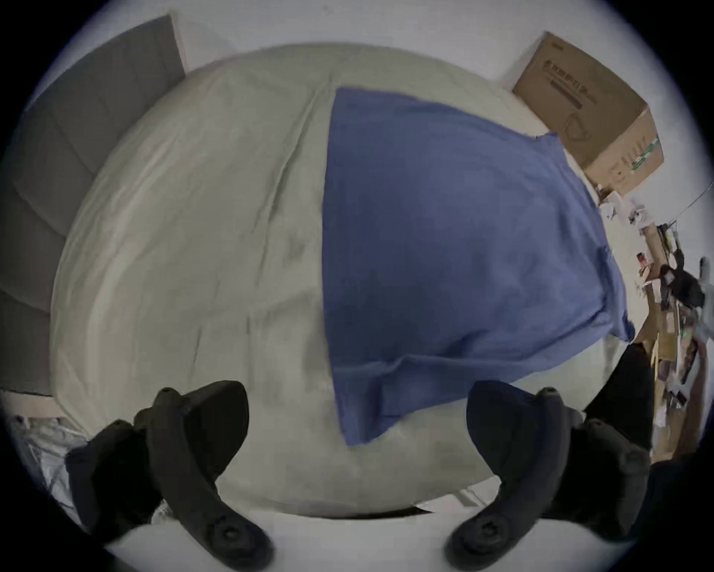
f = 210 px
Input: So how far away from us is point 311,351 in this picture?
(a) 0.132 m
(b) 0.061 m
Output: a
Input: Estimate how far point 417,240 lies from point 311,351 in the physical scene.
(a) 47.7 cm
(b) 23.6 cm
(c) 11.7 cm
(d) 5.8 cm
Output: c
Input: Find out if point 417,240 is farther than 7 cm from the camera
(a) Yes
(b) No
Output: a
